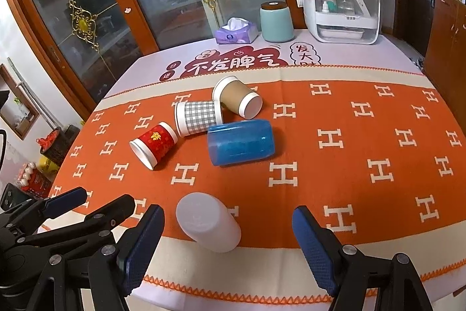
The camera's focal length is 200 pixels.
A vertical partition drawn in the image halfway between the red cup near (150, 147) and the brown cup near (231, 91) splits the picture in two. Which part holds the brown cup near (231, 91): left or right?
right
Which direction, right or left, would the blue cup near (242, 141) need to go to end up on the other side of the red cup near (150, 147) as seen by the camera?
left
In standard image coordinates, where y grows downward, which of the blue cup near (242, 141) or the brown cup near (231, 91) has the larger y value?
the blue cup
